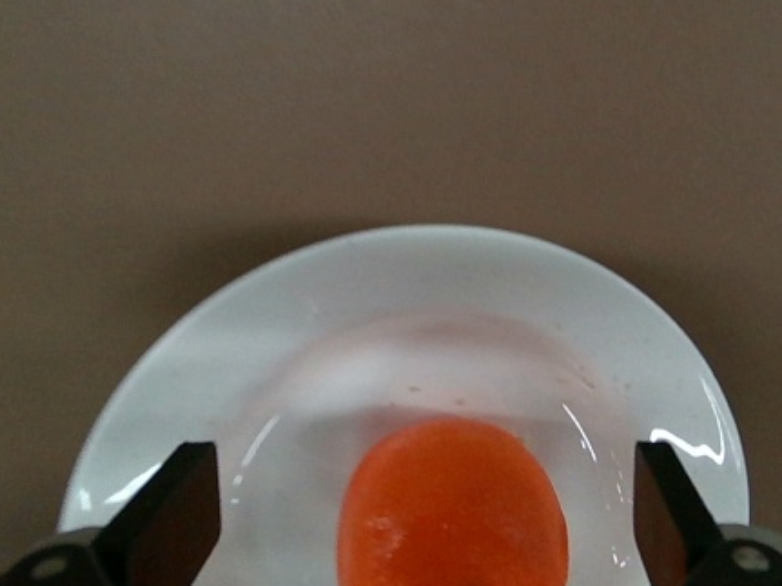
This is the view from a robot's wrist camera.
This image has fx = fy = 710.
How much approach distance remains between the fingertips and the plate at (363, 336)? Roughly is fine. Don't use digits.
Eight centimetres
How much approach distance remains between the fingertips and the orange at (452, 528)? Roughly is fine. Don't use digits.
Four centimetres
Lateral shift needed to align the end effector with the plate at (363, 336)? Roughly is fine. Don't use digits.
Left: three centimetres
